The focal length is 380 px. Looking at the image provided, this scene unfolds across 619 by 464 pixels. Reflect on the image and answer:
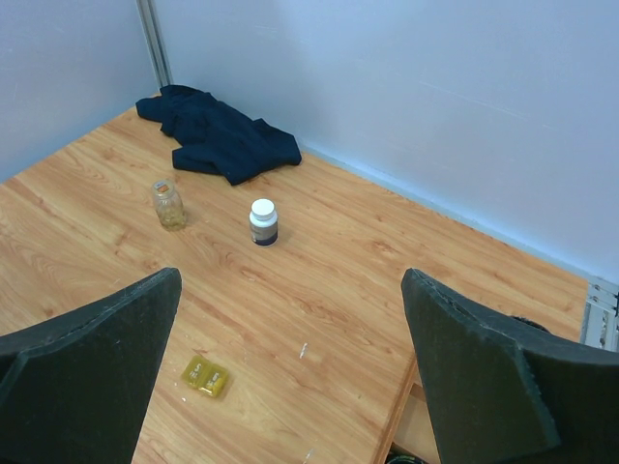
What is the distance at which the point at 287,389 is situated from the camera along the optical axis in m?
0.551

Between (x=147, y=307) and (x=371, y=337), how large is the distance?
0.533 meters

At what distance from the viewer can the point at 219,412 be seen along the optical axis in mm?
526

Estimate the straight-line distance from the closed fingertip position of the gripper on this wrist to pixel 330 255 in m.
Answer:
0.561

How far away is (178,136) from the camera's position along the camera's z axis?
87.6 cm

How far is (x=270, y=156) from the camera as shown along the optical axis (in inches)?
32.54

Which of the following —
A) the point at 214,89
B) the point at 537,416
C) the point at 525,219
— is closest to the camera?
the point at 537,416

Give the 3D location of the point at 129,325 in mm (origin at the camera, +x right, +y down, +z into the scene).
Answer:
(-52, 28, 109)

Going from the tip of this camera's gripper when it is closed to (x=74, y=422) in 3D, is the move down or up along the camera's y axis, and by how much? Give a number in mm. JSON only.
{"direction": "down", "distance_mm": 24}

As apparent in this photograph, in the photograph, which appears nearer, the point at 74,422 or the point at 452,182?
the point at 74,422

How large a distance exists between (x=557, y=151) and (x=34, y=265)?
921 mm

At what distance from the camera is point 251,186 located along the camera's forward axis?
2.669ft

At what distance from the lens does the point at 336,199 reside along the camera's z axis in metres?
0.801

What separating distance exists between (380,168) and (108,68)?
697 millimetres

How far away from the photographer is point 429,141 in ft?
2.414

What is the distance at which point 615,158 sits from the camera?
57.9 cm

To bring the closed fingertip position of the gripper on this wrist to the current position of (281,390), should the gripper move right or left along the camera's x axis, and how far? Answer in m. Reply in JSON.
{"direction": "left", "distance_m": 0.030}

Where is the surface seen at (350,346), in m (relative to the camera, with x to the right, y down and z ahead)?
(0.070, 0.186, 0.598)

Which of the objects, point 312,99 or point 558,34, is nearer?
point 558,34

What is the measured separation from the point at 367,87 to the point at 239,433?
636 mm

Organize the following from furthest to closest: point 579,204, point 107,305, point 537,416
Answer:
1. point 579,204
2. point 107,305
3. point 537,416

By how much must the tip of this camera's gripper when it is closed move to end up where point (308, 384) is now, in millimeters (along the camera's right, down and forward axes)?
(8, 210, 408)

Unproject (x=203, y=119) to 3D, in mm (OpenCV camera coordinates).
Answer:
(-248, -265, 902)

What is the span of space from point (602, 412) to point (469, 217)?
0.800m

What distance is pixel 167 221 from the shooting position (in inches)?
28.14

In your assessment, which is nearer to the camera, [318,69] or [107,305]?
[107,305]

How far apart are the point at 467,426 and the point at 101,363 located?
0.093 metres
